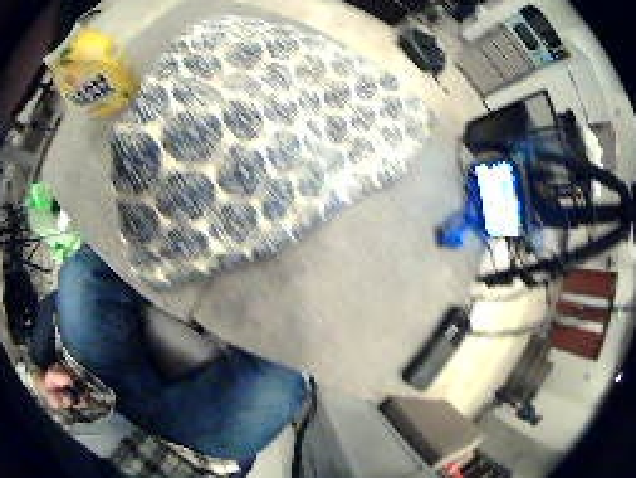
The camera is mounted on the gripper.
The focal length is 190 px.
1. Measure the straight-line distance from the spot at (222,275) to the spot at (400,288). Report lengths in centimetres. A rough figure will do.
about 22 centimetres
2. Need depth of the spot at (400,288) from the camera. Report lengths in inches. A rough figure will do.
about 10 inches
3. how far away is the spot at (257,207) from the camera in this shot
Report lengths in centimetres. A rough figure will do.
about 14 centimetres
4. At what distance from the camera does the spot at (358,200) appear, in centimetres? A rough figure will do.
about 22 centimetres
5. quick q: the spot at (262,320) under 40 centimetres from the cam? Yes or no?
yes
